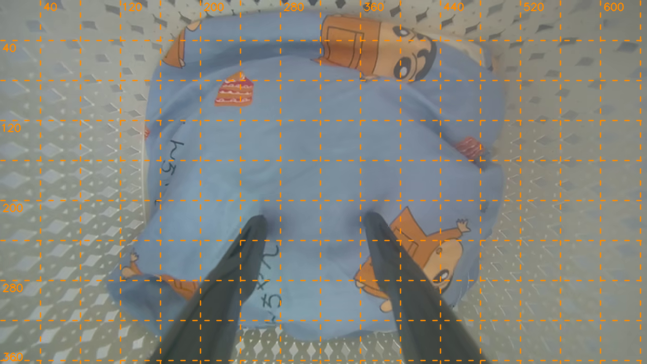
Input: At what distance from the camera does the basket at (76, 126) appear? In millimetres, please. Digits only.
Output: 116
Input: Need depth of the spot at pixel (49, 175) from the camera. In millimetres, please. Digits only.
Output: 110
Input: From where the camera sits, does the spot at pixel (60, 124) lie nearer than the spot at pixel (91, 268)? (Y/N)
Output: Y
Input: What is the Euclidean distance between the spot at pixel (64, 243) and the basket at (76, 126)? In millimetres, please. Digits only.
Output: 58
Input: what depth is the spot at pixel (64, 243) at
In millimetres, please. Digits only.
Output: 119
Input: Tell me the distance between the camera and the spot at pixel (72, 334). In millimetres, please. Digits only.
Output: 121
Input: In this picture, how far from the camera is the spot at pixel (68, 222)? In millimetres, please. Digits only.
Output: 120
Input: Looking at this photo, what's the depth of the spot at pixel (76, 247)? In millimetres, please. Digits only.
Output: 124
